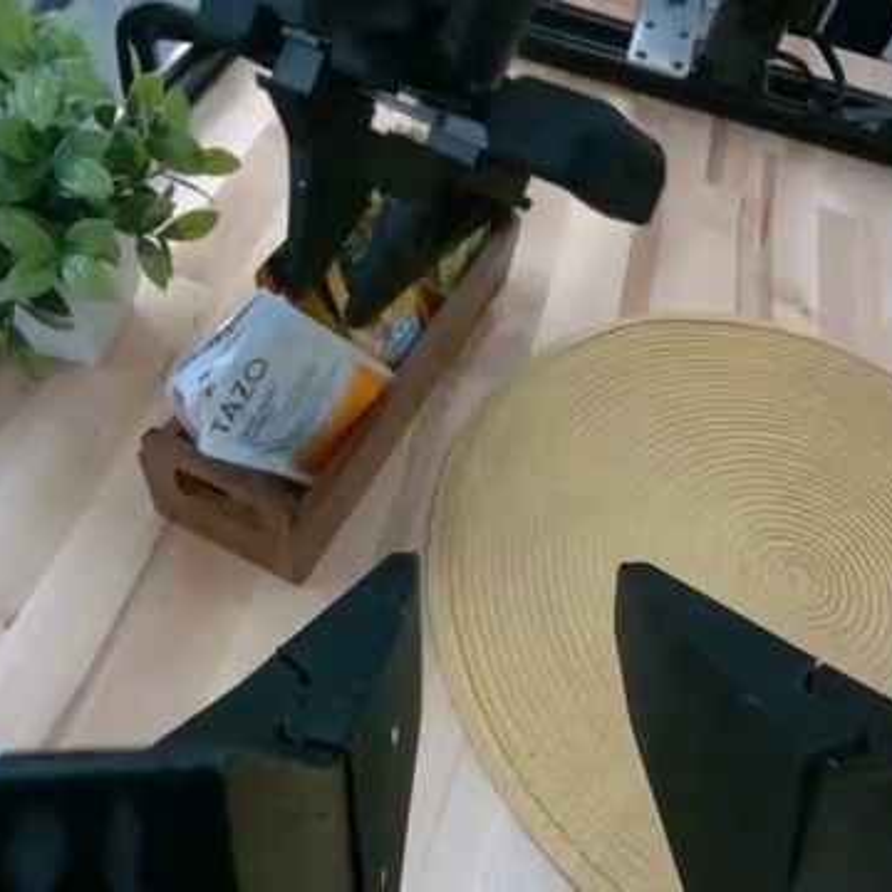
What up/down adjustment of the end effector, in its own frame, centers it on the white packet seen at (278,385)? 3.0cm down
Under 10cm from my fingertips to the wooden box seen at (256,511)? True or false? false
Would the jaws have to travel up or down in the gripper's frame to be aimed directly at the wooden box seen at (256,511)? down
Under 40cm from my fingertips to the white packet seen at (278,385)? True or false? true
